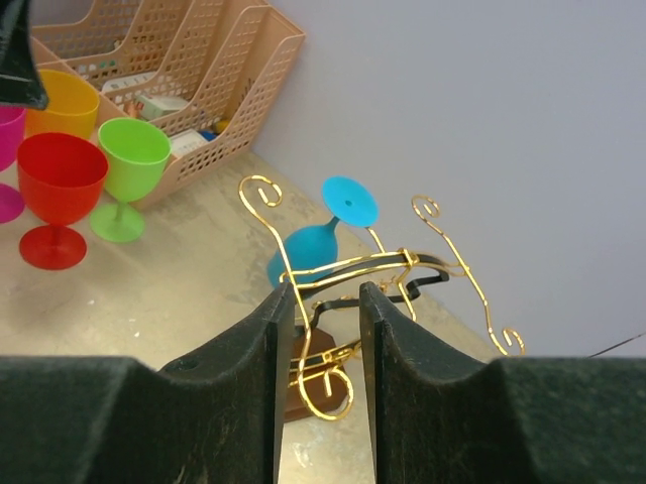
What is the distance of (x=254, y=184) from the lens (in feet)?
2.653

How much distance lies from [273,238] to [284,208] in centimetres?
9.2

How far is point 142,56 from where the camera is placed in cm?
75.9

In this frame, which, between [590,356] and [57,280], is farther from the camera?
[590,356]

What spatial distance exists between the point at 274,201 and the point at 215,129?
0.195 meters

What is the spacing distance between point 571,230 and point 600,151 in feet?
0.468

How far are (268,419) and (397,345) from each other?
0.032 metres

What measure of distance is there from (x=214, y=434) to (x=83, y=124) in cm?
54.3

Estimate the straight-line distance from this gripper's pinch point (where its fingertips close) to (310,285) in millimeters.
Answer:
225

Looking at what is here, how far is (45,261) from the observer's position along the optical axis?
0.506 m

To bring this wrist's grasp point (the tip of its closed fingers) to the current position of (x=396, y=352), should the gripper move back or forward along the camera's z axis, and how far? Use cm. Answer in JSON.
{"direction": "back", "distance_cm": 6.7}

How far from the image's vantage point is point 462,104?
25.89 inches

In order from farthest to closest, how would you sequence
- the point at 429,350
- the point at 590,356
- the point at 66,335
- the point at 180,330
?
the point at 590,356 → the point at 180,330 → the point at 66,335 → the point at 429,350

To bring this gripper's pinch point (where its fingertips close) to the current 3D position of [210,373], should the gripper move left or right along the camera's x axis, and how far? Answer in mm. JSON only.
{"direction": "left", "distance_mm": 20}

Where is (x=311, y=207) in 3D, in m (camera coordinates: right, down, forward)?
(-0.040, -0.086, 0.855)

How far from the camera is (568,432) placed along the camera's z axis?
31 mm

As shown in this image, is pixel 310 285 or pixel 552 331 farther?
pixel 552 331

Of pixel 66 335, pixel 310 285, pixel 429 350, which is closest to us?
pixel 429 350

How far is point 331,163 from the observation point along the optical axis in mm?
812

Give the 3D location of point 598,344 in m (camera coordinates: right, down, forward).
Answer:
(0.534, 0.193, 0.780)

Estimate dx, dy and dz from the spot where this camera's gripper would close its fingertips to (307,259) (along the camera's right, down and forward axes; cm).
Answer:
(-2.7, 0.0, 34.9)

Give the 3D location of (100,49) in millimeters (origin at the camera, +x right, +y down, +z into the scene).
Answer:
(-443, -382, 755)

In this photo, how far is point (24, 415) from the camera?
32 mm

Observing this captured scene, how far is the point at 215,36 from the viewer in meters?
0.755

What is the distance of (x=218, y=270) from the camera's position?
638 mm

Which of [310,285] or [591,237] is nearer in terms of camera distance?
[310,285]

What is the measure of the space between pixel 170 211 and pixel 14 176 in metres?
0.212
